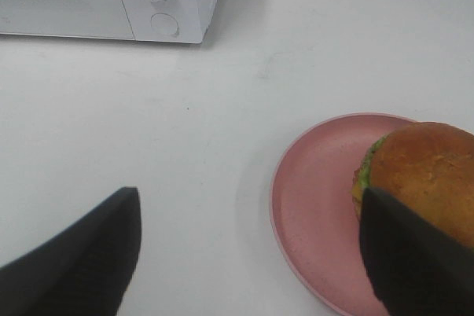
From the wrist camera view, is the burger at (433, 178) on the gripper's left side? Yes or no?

No

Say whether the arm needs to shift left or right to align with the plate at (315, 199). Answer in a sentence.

For alignment with the plate at (315, 199), the direction of travel is right.

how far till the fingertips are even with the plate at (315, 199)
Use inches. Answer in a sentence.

In the gripper's forward direction, the gap from the tips to the plate at (315, 199) measures 8.4 in.

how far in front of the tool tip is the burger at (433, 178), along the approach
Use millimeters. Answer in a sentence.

Along the gripper's pointing direction, the burger at (433, 178) lies ahead of the fingertips by 137 mm.

